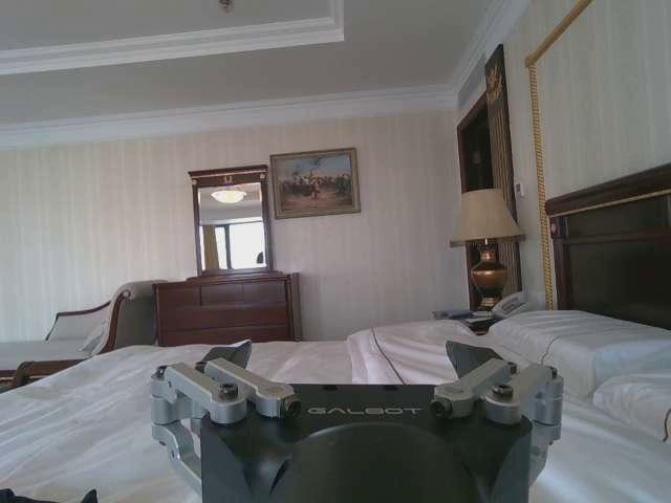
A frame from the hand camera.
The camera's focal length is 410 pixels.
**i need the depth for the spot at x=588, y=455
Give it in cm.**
47.8cm

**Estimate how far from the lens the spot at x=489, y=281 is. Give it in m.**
2.375m

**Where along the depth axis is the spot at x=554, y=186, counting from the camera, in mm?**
2025mm

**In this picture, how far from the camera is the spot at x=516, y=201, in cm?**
249.6cm

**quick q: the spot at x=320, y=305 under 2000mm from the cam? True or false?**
false

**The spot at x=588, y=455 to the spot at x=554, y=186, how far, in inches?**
72.3in

